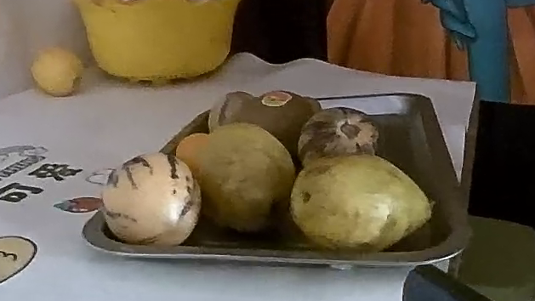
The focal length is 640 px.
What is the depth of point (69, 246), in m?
0.348
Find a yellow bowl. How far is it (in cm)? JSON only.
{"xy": [158, 34], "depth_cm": 69.8}
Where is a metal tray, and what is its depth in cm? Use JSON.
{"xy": [429, 127], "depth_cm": 45.4}
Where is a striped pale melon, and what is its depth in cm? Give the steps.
Location: (150, 197)
Edges: (102, 199), (201, 199)
Span in pixels = 201 - 102 = 99 px
True span ~ 5.1 cm
Depth = focal length * true span / span in pixels = 640 * 5.1 / 99 = 33.0 cm
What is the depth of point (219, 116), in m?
0.497
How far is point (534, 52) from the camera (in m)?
0.872
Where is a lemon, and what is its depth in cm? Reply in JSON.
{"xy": [56, 72], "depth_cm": 69.5}
